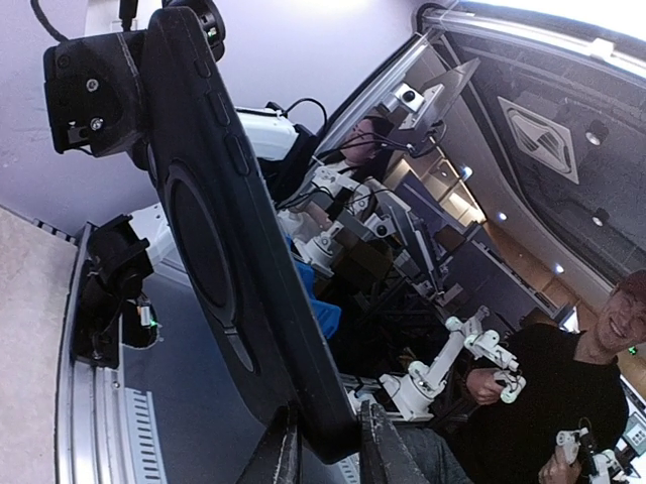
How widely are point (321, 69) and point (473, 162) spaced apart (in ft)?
14.596

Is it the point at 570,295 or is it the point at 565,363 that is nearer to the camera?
the point at 565,363

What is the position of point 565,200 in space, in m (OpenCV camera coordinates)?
(2.886, -0.509, 3.572)

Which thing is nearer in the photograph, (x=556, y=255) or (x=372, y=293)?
(x=372, y=293)

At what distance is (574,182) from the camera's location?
3152mm

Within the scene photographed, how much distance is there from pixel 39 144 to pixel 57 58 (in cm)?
47.3

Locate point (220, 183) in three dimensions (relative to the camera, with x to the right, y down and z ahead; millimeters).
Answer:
(-24, -14, 81)

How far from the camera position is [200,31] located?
0.280ft

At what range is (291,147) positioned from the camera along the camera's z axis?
474 millimetres

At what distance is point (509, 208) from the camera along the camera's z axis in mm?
4637

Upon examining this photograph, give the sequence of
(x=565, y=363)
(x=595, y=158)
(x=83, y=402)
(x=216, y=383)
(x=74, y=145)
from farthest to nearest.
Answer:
(x=595, y=158), (x=565, y=363), (x=216, y=383), (x=83, y=402), (x=74, y=145)

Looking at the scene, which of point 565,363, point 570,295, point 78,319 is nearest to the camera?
point 78,319

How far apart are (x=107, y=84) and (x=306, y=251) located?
1218 mm

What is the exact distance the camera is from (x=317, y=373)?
81 mm

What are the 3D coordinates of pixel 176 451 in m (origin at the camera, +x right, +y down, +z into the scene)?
(-0.183, 0.258, 0.362)

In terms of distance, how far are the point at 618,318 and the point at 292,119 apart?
89.4cm

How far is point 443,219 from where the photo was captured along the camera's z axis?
3.610 m

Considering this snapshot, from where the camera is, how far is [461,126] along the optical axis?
413.3 centimetres

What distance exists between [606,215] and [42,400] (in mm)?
4387

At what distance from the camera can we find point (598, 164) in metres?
2.637

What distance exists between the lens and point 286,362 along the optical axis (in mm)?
81

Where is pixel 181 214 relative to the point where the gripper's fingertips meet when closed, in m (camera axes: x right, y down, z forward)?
(-0.049, -0.060, 0.018)

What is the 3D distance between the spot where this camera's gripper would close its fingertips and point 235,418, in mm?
469

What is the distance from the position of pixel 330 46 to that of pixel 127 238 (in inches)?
18.63

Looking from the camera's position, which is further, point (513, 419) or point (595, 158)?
point (595, 158)

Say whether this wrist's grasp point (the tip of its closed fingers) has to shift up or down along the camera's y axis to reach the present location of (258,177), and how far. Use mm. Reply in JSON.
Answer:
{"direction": "up", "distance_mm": 66}

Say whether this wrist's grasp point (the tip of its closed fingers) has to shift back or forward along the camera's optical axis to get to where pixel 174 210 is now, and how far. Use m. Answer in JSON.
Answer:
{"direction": "forward", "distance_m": 0.024}
